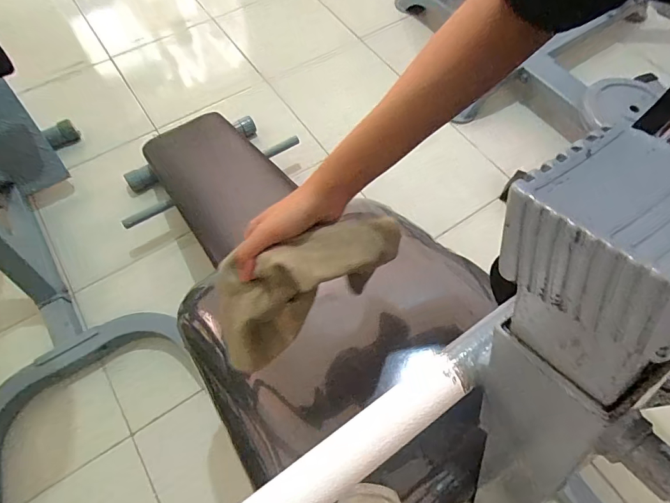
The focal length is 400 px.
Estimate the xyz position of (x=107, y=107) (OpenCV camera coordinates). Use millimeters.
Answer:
(-836, -529, 1477)

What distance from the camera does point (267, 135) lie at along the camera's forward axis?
4.032 feet

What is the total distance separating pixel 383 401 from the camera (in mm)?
235

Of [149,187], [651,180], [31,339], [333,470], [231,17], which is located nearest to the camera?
[651,180]

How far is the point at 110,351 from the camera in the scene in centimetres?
91.6

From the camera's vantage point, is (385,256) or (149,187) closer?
(385,256)

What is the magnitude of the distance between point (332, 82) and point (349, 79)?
7.6cm

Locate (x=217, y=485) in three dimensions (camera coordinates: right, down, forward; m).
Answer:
(-0.250, 0.499, 0.858)

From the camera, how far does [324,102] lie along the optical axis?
149.4 cm

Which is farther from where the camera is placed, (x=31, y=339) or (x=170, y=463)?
(x=31, y=339)

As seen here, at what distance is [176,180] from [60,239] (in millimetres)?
336

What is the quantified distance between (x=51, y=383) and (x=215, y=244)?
0.529 metres

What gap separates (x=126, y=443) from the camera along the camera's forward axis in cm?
87.0

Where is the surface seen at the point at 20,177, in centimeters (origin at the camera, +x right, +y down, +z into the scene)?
(-83.4, -19.7, 106.5)

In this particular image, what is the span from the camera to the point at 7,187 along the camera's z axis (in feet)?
3.433

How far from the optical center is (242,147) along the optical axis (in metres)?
1.235

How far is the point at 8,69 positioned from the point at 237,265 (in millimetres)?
1016

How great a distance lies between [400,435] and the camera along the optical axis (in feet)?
0.722

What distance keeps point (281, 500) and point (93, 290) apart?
1030 mm

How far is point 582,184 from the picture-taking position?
13.9cm

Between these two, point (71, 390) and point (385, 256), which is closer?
point (385, 256)

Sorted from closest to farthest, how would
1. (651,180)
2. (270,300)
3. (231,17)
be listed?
(651,180), (270,300), (231,17)

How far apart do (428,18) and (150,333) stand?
1461 mm
